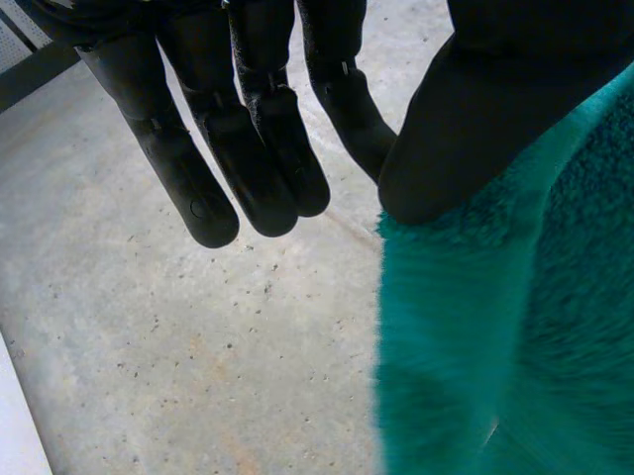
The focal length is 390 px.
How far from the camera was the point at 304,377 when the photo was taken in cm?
53.9

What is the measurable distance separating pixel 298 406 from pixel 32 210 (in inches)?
29.75

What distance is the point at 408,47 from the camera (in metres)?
0.842

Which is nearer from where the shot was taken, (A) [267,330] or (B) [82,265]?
(A) [267,330]

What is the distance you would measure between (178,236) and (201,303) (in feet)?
0.511

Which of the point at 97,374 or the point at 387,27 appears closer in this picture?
the point at 97,374

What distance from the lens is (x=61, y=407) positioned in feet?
1.969

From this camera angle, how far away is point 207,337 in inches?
23.71

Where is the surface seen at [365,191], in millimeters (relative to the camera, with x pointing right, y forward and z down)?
(82, 676, -86)

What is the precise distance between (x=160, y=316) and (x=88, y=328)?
13.9 cm

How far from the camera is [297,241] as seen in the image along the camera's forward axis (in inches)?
25.71

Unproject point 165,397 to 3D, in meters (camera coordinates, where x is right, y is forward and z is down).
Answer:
(-0.224, 0.570, 0.231)

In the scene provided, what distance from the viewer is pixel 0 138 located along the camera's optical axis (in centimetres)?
103.6

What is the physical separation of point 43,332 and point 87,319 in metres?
0.089

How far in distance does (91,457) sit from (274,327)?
317 millimetres

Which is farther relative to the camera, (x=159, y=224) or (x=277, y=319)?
(x=159, y=224)

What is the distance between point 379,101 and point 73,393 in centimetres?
75.2

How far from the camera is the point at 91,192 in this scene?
2.759 ft

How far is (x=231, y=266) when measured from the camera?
659mm

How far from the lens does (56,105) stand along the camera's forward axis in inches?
41.51

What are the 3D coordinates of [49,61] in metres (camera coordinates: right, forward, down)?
(-0.776, 1.111, -0.517)
